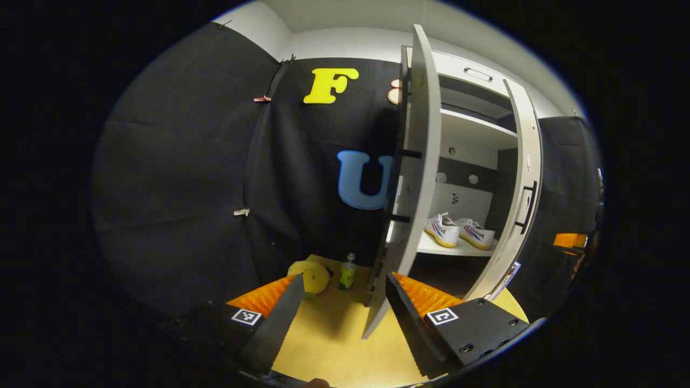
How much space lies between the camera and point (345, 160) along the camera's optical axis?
2.608 feet

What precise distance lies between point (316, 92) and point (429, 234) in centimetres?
94.8

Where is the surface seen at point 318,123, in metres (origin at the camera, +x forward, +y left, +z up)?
(0.801, 0.136, 0.425)

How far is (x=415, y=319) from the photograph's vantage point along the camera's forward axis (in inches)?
2.66

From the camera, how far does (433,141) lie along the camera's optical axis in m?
0.17

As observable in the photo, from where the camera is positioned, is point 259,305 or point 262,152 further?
point 262,152

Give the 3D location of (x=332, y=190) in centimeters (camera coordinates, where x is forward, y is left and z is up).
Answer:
(83.0, 6.1, 3.5)

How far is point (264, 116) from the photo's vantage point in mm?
799

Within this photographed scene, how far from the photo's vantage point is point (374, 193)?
2.558 ft

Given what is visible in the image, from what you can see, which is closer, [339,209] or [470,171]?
[470,171]

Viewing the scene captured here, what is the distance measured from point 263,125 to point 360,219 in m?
0.78

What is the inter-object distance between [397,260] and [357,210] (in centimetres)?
58.6

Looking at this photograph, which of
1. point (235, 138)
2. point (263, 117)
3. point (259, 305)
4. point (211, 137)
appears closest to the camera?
point (259, 305)

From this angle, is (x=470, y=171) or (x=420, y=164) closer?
(x=420, y=164)

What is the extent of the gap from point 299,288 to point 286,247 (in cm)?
89.6

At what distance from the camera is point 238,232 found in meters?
0.80

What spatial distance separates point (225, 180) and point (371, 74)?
97.7 centimetres

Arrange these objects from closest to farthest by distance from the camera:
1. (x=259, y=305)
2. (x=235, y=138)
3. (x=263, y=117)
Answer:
1. (x=259, y=305)
2. (x=235, y=138)
3. (x=263, y=117)

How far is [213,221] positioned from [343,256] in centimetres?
69.6

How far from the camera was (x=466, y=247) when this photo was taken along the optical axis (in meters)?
0.43

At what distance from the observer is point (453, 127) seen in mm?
487

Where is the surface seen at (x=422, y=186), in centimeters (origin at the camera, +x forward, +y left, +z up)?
(18.0, -8.7, 1.4)

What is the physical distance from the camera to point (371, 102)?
2.382 ft
